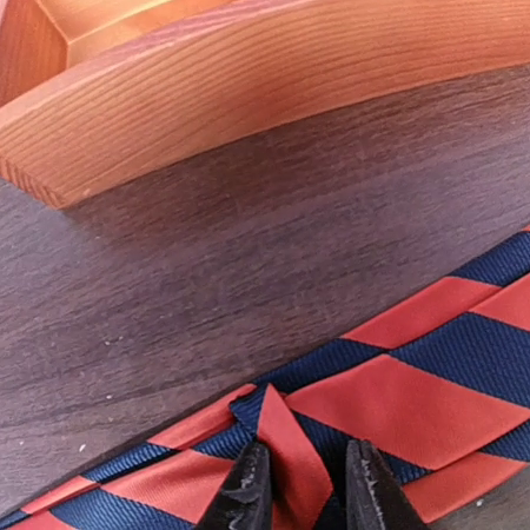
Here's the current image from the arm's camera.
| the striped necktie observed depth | 9 cm. |
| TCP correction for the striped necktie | Right: 4 cm and up: 2 cm. |
